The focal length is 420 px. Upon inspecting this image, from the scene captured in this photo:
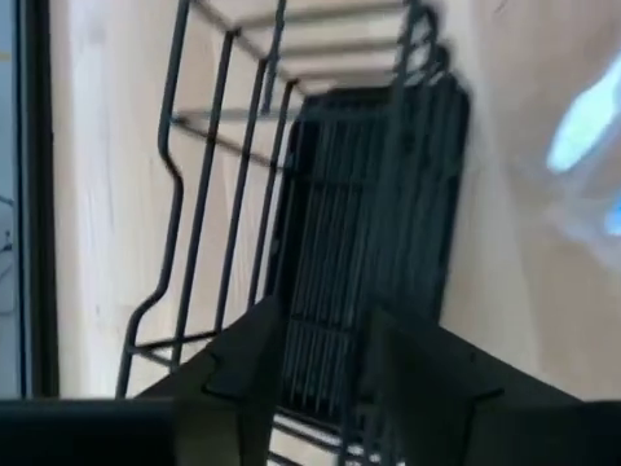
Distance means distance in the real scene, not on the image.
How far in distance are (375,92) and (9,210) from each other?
82.63 inches

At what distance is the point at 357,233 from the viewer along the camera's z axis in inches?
7.16

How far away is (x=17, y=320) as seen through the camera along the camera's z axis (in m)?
0.28

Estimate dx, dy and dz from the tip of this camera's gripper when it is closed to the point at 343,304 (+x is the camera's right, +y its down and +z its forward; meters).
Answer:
(0.011, 0.011, 0.072)

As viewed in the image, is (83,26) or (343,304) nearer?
(343,304)

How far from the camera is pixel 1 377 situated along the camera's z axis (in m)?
1.71

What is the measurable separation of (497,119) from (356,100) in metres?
0.06

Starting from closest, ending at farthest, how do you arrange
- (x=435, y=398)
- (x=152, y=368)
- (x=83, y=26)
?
(x=435, y=398) < (x=152, y=368) < (x=83, y=26)

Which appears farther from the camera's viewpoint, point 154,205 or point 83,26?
point 83,26

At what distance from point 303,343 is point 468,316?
7.1 centimetres

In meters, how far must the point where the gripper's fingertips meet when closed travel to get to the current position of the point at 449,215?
0.09

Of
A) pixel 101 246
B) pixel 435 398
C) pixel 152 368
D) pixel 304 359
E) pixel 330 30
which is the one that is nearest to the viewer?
pixel 435 398

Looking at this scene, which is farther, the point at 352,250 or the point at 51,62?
the point at 51,62

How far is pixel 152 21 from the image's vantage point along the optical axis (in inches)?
10.63

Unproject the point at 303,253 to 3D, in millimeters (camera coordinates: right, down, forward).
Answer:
(-4, 9, 191)

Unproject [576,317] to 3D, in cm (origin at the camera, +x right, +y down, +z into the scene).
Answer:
(9.9, 3.2, 16.1)

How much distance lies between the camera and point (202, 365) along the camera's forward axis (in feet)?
0.22

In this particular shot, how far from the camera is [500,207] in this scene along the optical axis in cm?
17.5

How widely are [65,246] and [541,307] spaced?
29.4 cm

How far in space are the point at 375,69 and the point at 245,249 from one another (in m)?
0.11

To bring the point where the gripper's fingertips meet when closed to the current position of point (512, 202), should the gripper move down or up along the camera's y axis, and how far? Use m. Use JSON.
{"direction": "up", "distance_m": 0.032}

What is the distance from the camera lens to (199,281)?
236 millimetres

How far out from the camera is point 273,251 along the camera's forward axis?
0.634 feet

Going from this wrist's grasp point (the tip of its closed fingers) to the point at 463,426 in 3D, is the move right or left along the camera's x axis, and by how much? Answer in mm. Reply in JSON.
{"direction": "right", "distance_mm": 19}

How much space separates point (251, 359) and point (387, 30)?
7.15 inches

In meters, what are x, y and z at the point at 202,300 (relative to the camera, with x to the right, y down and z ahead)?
(-0.062, 0.039, 0.235)

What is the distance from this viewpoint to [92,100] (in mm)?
290
